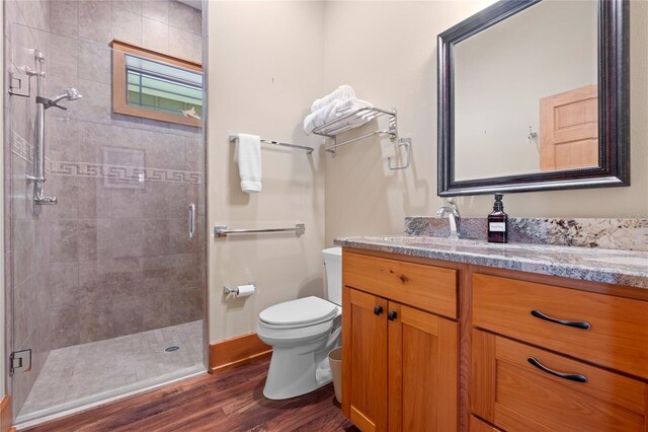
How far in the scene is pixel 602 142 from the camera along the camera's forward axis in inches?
39.4

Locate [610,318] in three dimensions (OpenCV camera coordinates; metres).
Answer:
(0.57, 0.21, 0.59)

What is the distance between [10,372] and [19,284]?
39cm

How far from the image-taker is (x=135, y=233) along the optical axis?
2365 millimetres

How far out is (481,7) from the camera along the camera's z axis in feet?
4.46

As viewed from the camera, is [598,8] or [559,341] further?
[598,8]

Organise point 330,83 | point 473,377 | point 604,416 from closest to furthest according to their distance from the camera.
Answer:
point 604,416, point 473,377, point 330,83

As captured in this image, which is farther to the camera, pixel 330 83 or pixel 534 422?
pixel 330 83

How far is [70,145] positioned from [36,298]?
3.48ft

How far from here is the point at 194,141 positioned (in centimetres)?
253

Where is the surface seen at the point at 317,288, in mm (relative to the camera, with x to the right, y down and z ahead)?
(-52, 577, 2336)

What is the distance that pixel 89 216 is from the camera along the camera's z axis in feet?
7.17

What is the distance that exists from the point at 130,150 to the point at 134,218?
539 mm

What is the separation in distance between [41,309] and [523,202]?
108 inches

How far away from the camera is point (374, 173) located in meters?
1.92

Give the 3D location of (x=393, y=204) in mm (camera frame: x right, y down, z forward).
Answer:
(421, -71, 1776)

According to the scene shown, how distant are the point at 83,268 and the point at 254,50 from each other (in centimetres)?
201

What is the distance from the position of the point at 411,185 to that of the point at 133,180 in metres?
2.13

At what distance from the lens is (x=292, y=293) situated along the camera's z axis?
219 cm

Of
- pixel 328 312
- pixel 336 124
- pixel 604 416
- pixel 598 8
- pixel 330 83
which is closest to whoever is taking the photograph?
pixel 604 416

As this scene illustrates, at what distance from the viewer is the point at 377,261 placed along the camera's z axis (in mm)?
1128

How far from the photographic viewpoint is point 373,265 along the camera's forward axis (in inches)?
45.1

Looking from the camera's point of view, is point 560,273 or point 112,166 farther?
point 112,166
